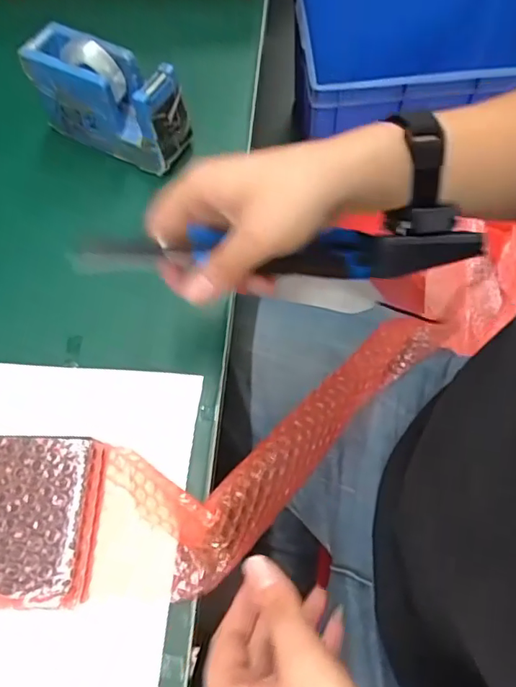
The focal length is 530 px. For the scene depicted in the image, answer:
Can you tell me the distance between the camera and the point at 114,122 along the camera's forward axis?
0.446 meters

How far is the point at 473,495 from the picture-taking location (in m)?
0.250

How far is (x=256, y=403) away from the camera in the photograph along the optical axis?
0.525m

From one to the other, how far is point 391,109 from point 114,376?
96.5 centimetres

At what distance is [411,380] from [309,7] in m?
1.280

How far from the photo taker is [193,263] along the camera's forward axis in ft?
1.065

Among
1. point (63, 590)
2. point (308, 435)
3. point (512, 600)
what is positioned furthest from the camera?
point (308, 435)

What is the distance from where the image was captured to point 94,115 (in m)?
0.449

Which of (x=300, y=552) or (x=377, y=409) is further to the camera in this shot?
(x=300, y=552)

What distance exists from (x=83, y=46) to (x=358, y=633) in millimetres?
517

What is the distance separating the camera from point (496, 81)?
108.6 cm

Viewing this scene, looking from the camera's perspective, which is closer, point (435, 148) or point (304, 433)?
point (435, 148)

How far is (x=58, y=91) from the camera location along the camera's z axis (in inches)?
17.51

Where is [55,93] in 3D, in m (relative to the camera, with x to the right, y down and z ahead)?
(-0.171, -0.211, 0.449)

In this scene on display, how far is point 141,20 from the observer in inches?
23.81

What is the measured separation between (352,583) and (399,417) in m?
0.147

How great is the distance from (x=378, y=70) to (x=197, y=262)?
5.231 ft

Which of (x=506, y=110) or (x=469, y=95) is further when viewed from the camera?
(x=469, y=95)

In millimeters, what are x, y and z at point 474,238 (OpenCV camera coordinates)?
(136, -66, 335)

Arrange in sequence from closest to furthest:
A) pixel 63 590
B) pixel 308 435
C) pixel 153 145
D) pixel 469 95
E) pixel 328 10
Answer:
pixel 63 590 → pixel 308 435 → pixel 153 145 → pixel 469 95 → pixel 328 10

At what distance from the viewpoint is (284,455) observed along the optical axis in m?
0.351

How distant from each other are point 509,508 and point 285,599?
12.5cm

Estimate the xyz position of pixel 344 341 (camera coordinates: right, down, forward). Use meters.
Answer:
(0.083, -0.002, 0.507)
